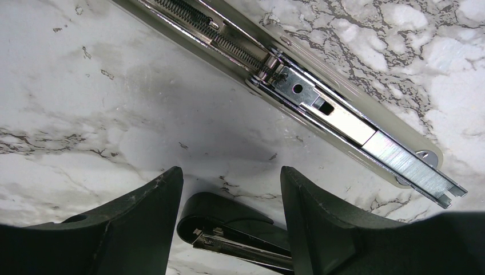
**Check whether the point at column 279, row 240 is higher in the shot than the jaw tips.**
no

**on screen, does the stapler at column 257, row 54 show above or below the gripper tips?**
above

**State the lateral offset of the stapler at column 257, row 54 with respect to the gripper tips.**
12 mm to the right

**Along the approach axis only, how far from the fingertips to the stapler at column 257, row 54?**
10 mm

